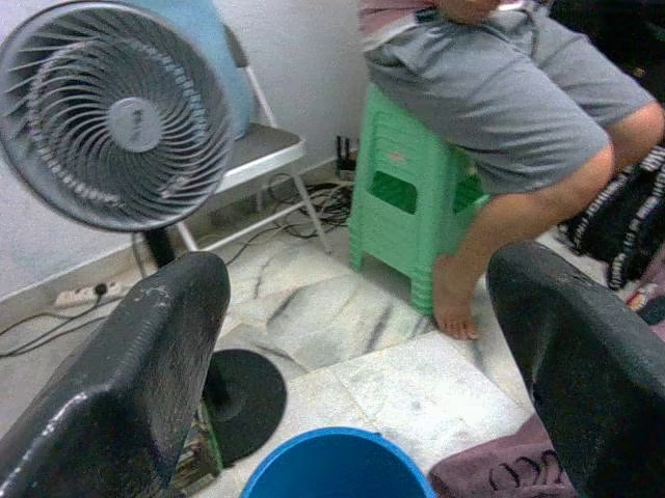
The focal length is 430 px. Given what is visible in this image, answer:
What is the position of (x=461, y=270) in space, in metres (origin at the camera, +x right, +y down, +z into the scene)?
(0.288, 0.048, 0.958)

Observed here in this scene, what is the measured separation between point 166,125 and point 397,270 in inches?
30.54

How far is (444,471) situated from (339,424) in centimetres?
23.4

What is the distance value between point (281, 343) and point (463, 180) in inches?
23.60

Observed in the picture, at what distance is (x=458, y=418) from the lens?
89.7cm

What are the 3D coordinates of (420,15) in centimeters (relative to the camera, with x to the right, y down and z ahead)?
(16.0, -44.0, 78.7)

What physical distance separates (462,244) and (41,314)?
1.15 metres

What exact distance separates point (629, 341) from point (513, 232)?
813mm

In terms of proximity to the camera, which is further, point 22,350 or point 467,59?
point 22,350

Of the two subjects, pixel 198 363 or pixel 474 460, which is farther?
pixel 474 460

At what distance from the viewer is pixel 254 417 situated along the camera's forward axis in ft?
2.94

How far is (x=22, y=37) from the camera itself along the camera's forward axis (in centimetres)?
42.0

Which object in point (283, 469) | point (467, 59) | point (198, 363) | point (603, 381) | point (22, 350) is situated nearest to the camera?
point (603, 381)

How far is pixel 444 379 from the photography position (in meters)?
0.97

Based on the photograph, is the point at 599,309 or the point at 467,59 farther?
the point at 467,59

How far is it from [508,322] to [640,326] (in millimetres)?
31

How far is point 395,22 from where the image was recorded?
2.667 ft

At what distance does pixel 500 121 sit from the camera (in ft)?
2.44

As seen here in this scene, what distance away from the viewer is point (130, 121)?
0.49 meters

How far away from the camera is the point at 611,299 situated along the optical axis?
69 millimetres

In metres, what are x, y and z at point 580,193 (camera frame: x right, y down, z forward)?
(0.423, -0.096, 0.723)

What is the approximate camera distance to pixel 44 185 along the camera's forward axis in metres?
0.45

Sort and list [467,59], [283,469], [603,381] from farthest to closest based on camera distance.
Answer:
[467,59] → [283,469] → [603,381]
